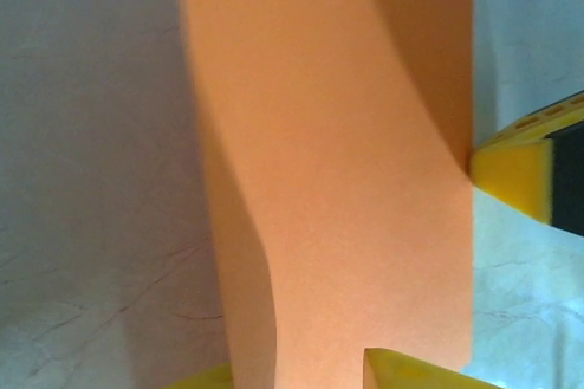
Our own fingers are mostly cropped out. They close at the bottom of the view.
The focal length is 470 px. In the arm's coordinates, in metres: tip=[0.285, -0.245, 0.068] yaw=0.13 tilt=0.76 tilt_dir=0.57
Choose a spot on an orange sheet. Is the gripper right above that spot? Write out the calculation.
Orange sheet: at (329, 27)
Going straight down, the gripper lands at: (203, 301)
Error right in the image ~ 0.046 m
Error up in the image ~ 0.079 m
Image right, in the arm's axes = (cos(yaw), sin(yaw)) = (cos(0.13), sin(0.13)) = (0.992, 0.130)
Image up, in the arm's axes = (-sin(yaw), cos(yaw)) = (-0.130, 0.992)
Move = error right * image right + error up * image up = 0.046 * (0.992, 0.130) + 0.079 * (-0.130, 0.992) = (0.035, 0.084) m
Target = tip + move = (0.285, -0.245) + (0.035, 0.084) = (0.320, -0.161) m
Distance to move = sqrt(0.035**2 + 0.084**2) = 0.091 m
Lined up (within 0.02 m)? 0.091 >= 0.02, so no
